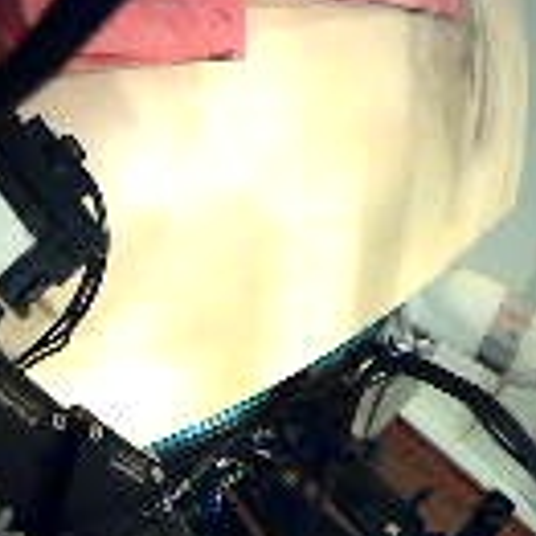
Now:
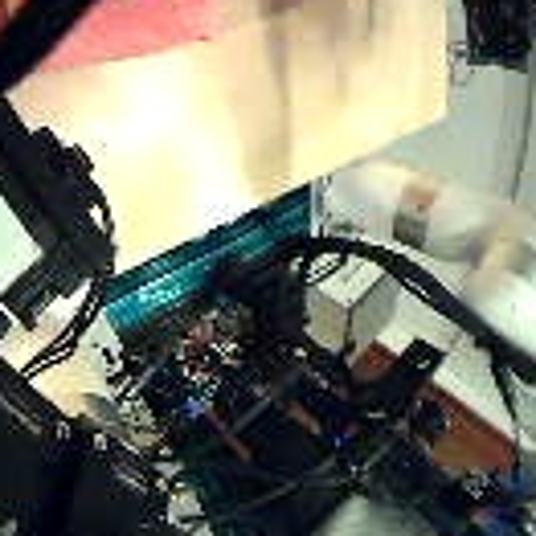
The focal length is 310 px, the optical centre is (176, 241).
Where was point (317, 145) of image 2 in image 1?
[424, 257]
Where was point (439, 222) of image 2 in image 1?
[529, 354]
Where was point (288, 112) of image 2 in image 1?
[411, 224]
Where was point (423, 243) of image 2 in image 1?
[507, 371]
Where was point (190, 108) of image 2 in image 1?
[321, 227]
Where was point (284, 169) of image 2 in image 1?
[391, 290]
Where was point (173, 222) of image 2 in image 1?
[266, 368]
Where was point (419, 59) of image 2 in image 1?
[509, 147]
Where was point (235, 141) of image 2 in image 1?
[357, 265]
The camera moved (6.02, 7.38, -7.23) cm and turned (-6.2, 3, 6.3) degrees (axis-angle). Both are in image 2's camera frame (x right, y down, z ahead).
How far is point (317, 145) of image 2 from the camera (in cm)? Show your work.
In image 1: (424, 257)
Lens distortion: too large to triangulate
Estimated depth ≈ 32.8 cm
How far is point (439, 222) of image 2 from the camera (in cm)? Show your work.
In image 1: (529, 354)
Lens distortion: too large to triangulate
Estimated depth ≈ 28.2 cm
